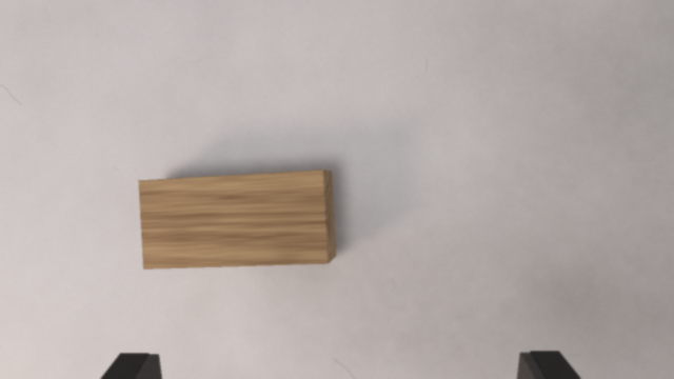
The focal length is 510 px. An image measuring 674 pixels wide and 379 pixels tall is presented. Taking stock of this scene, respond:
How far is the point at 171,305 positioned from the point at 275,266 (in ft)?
0.138

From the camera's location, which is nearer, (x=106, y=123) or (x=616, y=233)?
(x=616, y=233)

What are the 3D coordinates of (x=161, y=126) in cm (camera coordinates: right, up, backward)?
(-6.4, 2.3, -18.5)

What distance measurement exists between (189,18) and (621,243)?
0.166 m

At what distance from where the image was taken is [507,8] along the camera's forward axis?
0.167 meters

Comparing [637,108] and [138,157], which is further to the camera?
[138,157]

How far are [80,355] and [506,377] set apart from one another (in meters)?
0.154

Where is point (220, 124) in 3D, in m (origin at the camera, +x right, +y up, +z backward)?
(-0.042, 0.023, -0.182)

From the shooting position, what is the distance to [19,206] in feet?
0.634

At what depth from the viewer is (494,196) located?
16.9cm

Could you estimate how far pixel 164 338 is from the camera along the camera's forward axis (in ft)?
0.610

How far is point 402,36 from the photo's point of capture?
0.172 m

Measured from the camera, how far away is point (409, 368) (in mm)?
174

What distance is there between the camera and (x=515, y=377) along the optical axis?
169 millimetres

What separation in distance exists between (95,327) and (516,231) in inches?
6.13

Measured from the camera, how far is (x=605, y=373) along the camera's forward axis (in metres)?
0.165

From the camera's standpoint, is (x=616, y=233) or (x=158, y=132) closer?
(x=616, y=233)
